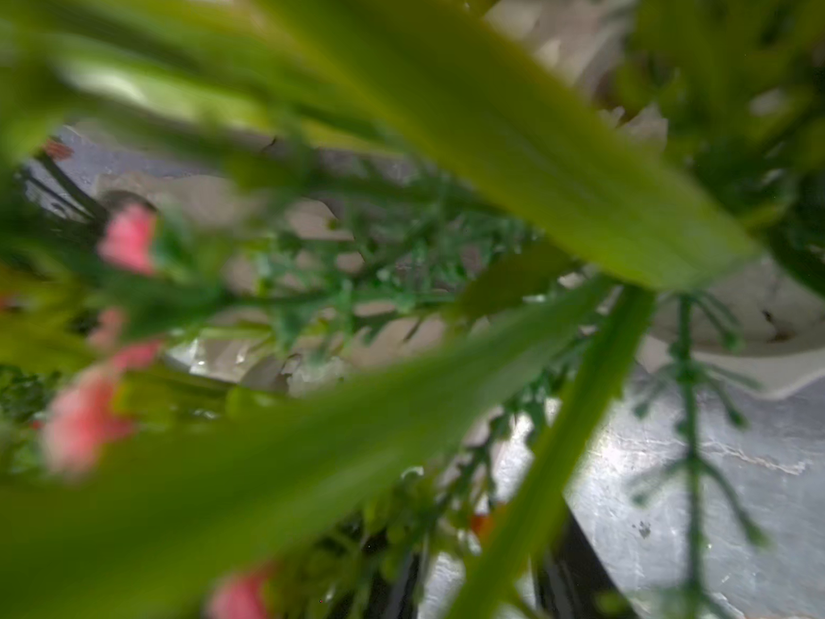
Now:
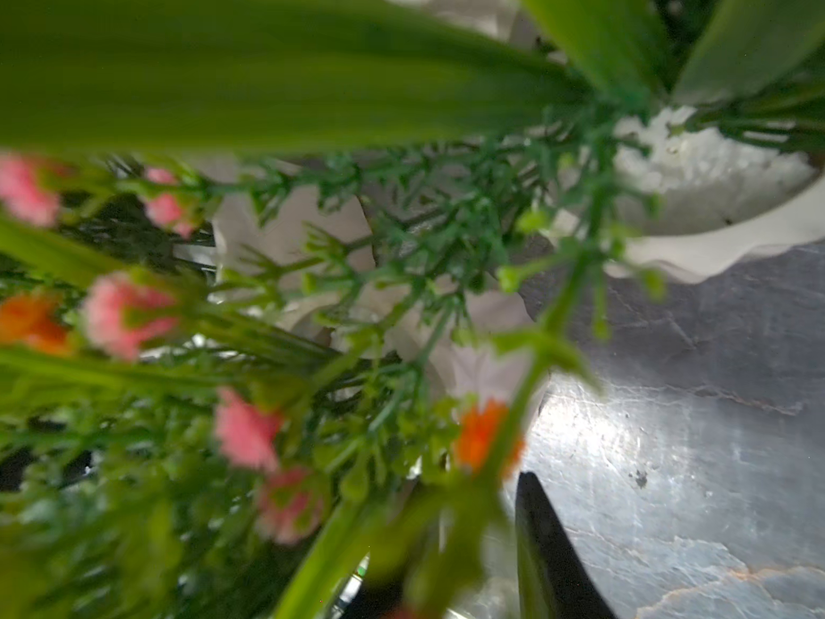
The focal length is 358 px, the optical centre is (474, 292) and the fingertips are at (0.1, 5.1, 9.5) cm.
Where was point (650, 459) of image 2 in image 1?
[655, 511]
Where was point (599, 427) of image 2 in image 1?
[603, 478]
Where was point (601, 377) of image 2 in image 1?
[607, 428]
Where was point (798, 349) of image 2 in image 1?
[803, 411]
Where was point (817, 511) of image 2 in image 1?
[814, 565]
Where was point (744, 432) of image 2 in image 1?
[747, 489]
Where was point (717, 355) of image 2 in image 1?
[725, 413]
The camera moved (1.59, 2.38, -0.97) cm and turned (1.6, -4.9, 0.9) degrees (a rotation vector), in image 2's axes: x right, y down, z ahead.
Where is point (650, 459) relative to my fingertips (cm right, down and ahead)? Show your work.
In image 1: (655, 511)
Lens distortion: small
Without the rotation = (655, 511) rotated by (-1.6, 4.9, -0.9) degrees = (703, 533)
Disparity in y = 533 - 459 = 74 px
Pixels from centre = 533 - 292 = 241 px
Depth = (focal length * move down - pixels from centre * move ahead) / disparity = (358 * 2.38 - 241 * (-0.97)) / 74 = (852.04 - (-233.77)) / 74 = 1085.81 / 74 = 14.7 cm
Right of the camera ≈ 7.2 cm
Down from the camera ≈ 6.4 cm
Offset = (right, down, depth) - fingertips = (7.2, 6.4, 14.7) - (0.1, 5.1, 9.5) = (7.1, 1.3, 5.2) cm
Between the fingers? no
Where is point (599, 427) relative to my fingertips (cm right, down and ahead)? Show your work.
In image 1: (603, 478)
Lens distortion: small
Without the rotation = (603, 478) rotated by (-1.6, 4.9, -0.9) degrees = (644, 496)
Disparity in y = 496 - 427 = 69 px
Pixels from centre = 496 - 292 = 204 px
Depth = (focal length * move down - pixels from centre * move ahead) / disparity = (358 * 2.38 - 204 * (-0.97)) / 69 = (852.04 - (-197.88)) / 69 = 1049.92 / 69 = 15.2 cm
Right of the camera ≈ 5.3 cm
Down from the camera ≈ 5.4 cm
Offset = (right, down, depth) - fingertips = (5.3, 5.4, 15.2) - (0.1, 5.1, 9.5) = (5.2, 0.3, 5.7) cm
Between the fingers? no
